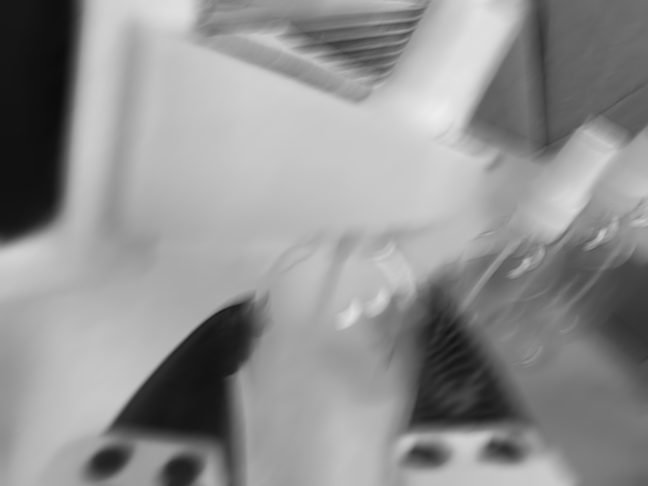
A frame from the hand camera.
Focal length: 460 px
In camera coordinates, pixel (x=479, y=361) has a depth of 0.101 metres.
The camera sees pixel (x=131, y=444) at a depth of 0.073 metres.
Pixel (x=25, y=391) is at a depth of 0.235 metres.
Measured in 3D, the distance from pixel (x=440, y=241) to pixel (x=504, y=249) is 0.198 metres.
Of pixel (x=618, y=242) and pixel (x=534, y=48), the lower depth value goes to pixel (x=618, y=242).
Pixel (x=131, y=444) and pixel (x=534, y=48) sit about 0.505 metres from each other.
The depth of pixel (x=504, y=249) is 0.193 metres.
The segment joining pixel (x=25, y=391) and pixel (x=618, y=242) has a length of 0.305 metres.
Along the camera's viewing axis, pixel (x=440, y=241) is 0.390 metres out.
